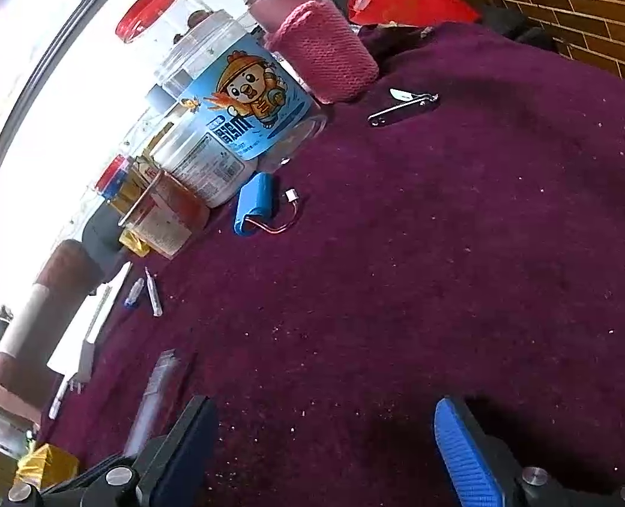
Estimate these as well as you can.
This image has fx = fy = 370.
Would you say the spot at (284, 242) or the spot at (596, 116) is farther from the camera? the spot at (284, 242)
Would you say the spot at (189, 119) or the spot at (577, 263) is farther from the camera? the spot at (189, 119)
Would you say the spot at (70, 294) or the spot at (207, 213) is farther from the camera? the spot at (70, 294)
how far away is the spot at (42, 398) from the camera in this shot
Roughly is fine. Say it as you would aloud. one thousand one hundred thirty-eight millimetres
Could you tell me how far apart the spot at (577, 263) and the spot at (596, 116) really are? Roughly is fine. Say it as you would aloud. eighty-two millimetres
